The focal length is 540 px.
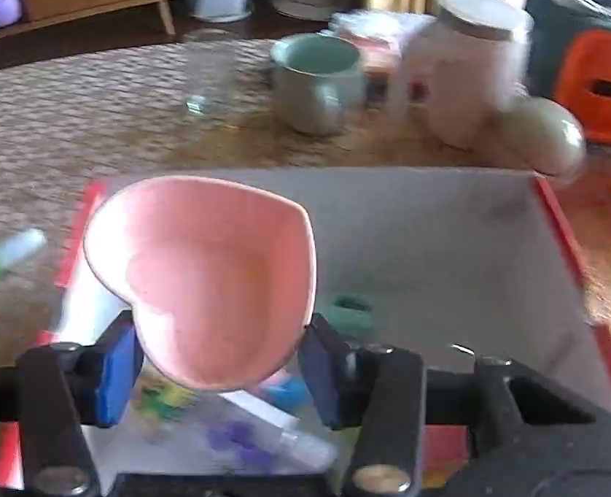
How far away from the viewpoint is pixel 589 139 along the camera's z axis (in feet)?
1.65

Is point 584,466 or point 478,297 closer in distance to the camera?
point 584,466

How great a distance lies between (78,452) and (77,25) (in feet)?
6.57

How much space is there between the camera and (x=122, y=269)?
0.485 ft

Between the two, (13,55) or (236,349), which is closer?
(236,349)

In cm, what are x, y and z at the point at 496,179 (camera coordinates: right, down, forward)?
(12.1, -4.1, 32.6)

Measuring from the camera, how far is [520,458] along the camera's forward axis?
0.06m

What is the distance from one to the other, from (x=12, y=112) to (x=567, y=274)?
0.57 meters

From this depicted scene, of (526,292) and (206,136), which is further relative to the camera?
(206,136)

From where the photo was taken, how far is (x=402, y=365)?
96 millimetres

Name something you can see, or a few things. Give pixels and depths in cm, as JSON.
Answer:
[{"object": "pink heart-shaped dish", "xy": [206, 276], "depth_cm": 15.5}, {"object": "box", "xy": [454, 225], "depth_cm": 35.3}]

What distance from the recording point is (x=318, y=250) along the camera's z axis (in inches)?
14.00

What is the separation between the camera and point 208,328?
14.5 cm

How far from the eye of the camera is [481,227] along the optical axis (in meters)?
0.36

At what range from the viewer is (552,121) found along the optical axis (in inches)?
16.46

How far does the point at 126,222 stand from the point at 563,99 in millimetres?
456

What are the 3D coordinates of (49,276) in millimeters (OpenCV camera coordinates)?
(-195, 24, 384)

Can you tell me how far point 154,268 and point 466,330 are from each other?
26.6 centimetres
